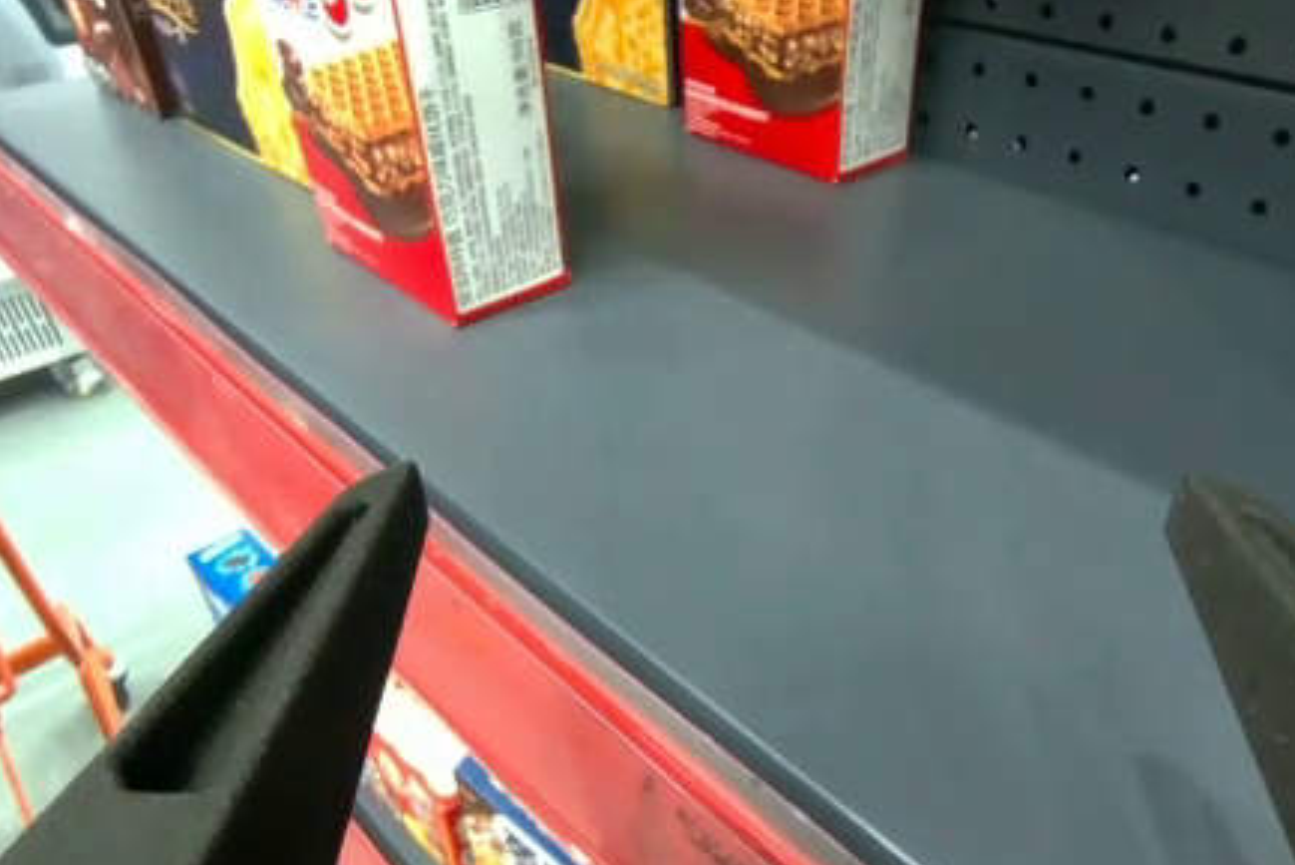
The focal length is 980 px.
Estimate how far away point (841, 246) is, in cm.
37.9
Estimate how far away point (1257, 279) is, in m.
0.353
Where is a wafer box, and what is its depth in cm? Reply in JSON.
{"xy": [794, 55], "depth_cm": 41.6}
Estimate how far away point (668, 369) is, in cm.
31.6
